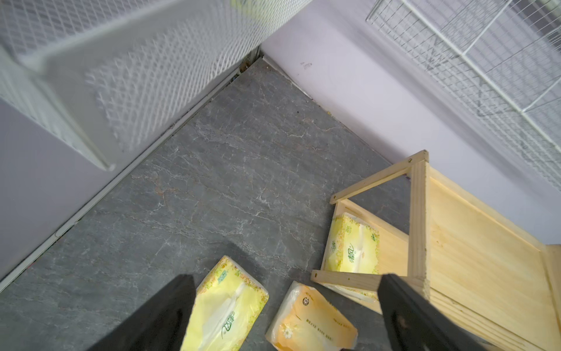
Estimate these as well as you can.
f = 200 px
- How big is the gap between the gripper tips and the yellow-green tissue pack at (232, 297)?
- roughly 9.5 inches
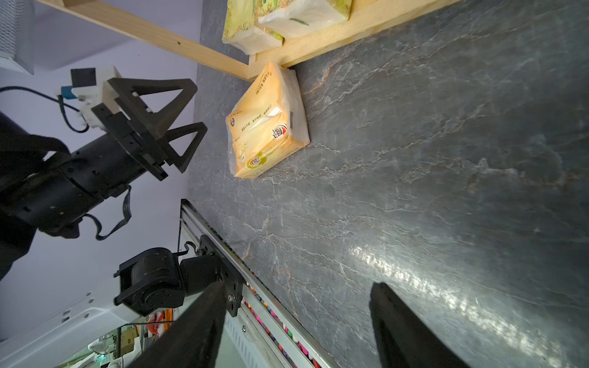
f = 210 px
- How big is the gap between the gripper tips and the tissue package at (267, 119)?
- roughly 7.5 inches
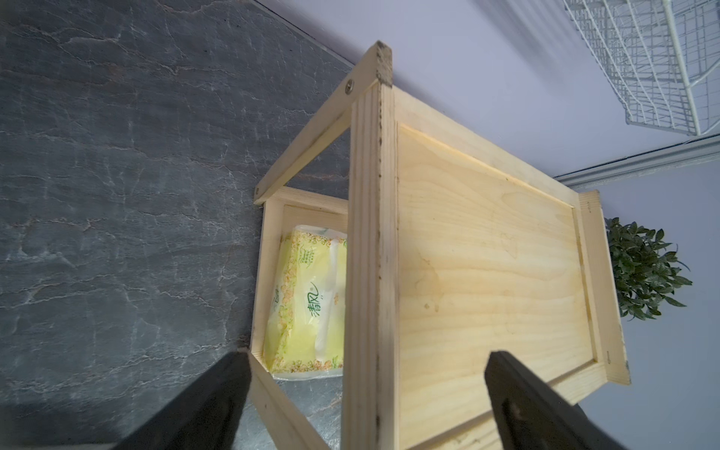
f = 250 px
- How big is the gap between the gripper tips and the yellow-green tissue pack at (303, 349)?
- roughly 6.5 inches
